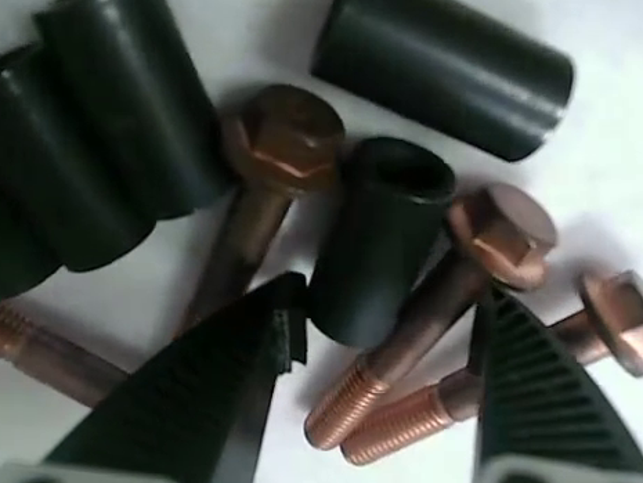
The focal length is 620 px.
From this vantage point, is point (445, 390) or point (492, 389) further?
point (445, 390)

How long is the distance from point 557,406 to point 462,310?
32mm

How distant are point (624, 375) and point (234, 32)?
0.368 ft

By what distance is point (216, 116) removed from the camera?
10.8cm

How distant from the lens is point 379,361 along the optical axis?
0.130m

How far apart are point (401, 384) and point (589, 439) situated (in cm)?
6.1

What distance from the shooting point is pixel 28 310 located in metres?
0.142

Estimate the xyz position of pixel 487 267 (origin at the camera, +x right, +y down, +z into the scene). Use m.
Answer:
(0.029, 0.005, 0.108)

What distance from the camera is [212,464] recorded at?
86 mm

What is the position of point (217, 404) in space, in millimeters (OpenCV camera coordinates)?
(-16, 25, 97)

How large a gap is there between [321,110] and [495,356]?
0.165 feet

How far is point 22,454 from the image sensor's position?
17.0 centimetres

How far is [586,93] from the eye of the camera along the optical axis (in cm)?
10.5

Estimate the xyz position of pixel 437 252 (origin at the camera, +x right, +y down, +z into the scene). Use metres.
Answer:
(0.023, 0.002, 0.124)

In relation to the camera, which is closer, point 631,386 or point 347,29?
point 347,29

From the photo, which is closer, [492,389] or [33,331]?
[492,389]

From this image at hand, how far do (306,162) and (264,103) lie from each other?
0.038 ft

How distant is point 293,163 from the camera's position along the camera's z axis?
0.099 metres

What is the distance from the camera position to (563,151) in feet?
0.364

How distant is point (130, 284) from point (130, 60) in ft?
0.187

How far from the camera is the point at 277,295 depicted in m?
0.123
